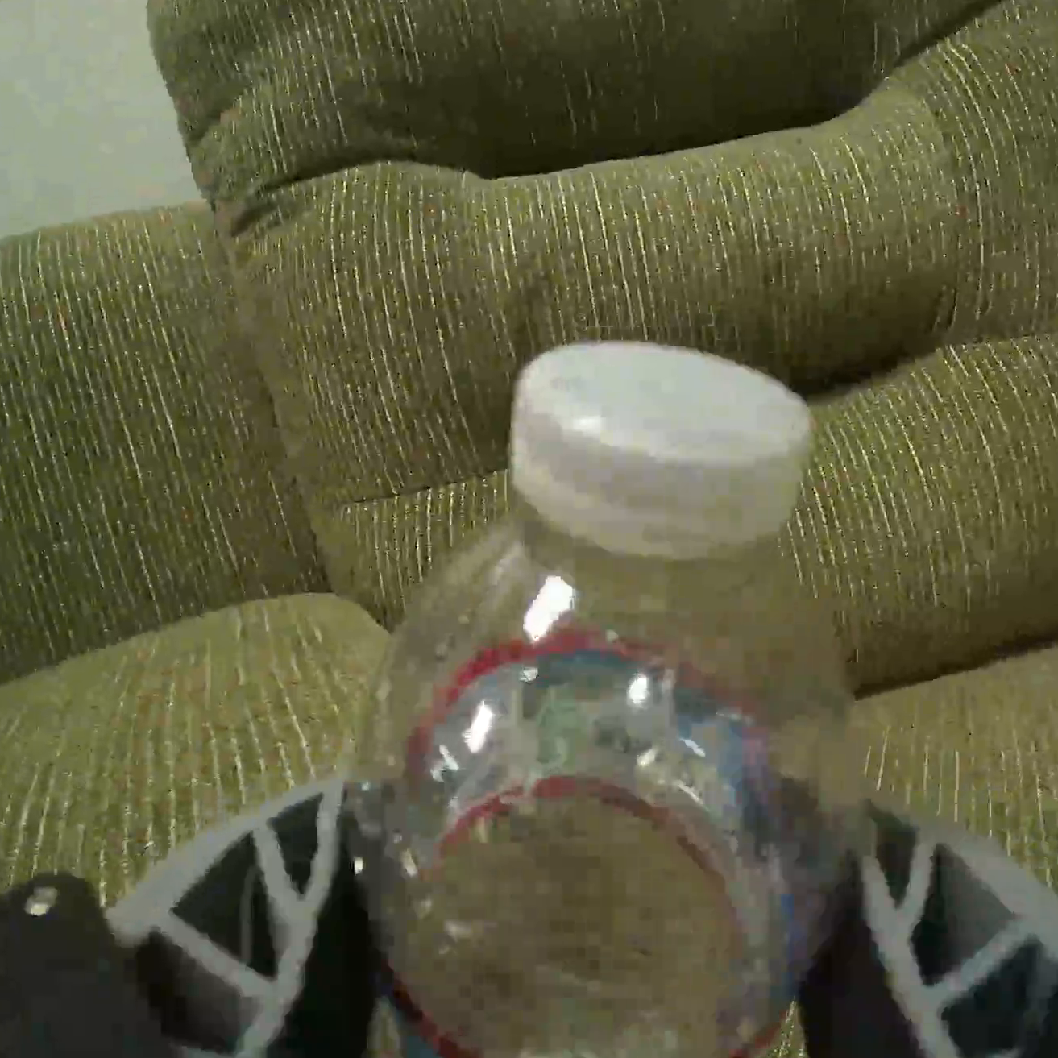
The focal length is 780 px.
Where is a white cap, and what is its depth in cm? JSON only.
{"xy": [646, 447], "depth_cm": 6.9}
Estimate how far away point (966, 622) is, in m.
0.507
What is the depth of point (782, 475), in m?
0.072
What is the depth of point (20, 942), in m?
0.063
